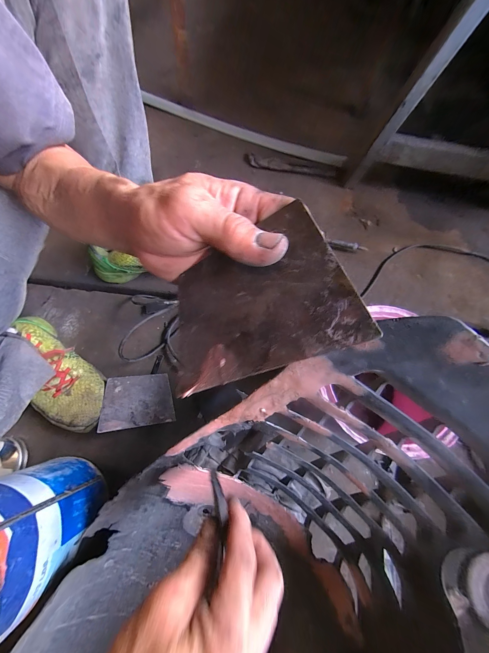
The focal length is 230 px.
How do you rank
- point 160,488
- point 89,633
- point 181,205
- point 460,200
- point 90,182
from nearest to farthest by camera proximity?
point 181,205 < point 90,182 < point 160,488 < point 89,633 < point 460,200

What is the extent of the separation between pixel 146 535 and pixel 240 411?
0.812ft

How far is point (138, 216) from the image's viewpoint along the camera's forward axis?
131 mm

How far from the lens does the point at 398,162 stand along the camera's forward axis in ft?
1.772

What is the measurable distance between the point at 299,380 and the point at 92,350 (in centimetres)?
44.1

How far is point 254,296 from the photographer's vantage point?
13.4 cm

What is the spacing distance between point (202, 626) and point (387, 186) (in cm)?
79.5

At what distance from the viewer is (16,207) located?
0.304 meters

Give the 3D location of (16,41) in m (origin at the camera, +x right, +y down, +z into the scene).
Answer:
(-0.183, -0.228, 0.184)

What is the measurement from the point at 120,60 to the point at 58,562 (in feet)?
1.876

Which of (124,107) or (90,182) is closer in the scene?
(90,182)

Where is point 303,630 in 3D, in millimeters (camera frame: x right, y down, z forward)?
(71, 367, 279)

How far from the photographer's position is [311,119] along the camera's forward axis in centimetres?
71.5

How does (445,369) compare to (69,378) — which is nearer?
(445,369)

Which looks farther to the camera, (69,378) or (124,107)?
(69,378)

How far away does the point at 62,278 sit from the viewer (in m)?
0.513

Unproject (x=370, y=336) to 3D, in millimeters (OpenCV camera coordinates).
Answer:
(53, 4, 97)

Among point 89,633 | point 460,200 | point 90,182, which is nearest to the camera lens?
point 90,182

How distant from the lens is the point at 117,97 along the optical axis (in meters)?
0.277

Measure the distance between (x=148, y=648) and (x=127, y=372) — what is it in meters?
0.378

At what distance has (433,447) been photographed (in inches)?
7.12

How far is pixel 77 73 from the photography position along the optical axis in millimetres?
241

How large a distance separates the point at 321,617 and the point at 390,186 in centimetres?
81.6
